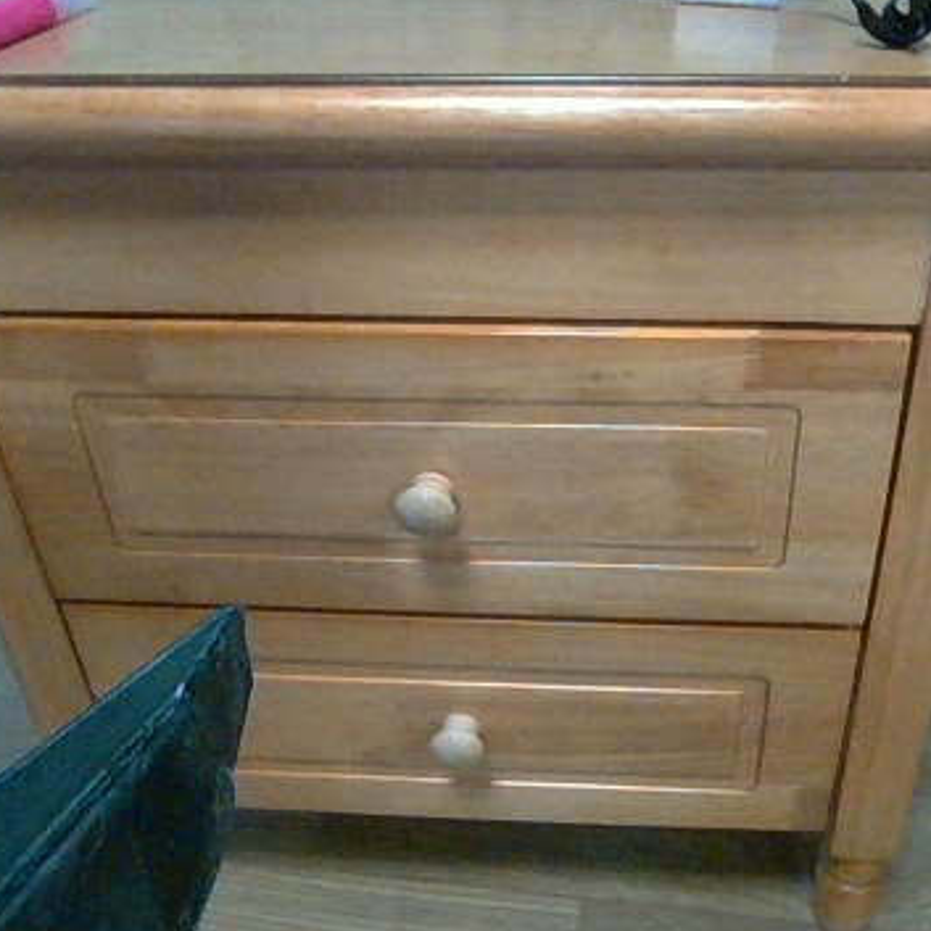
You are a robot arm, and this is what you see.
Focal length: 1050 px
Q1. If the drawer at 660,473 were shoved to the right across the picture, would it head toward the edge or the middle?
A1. the edge

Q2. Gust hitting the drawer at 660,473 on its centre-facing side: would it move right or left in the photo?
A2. right

